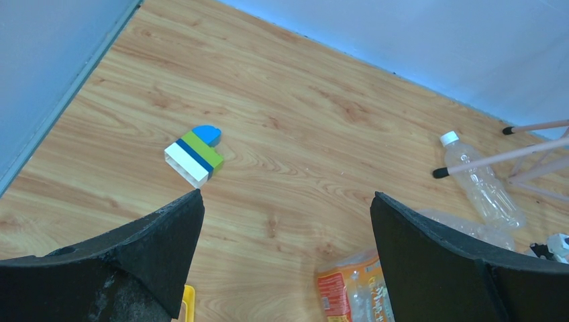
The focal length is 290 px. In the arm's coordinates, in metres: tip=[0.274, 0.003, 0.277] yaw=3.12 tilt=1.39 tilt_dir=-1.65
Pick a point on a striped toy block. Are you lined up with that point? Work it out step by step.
Striped toy block: pixel (192, 157)
Where the gripper would land if it went straight down: (225, 270)
Error right in the picture ≈ -0.063 m
Error up in the picture ≈ 0.138 m
Picture right, in the arm's axes = (cos(yaw), sin(yaw)) = (cos(3.12), sin(3.12)) = (-1.000, 0.022)
Picture up, in the arm's axes = (-sin(yaw), cos(yaw)) = (-0.022, -1.000)
Move = error right * picture right + error up * picture up = -0.063 * (-1.000, 0.022) + 0.138 * (-0.022, -1.000) = (0.060, -0.139) m
Goal = tip + move = (0.274, 0.003) + (0.060, -0.139) = (0.334, -0.136) m
Length of the move = sqrt(0.060^2 + (-0.139)^2) = 0.151 m
Lined up (within 0.02 m)? 0.151 >= 0.02, so no
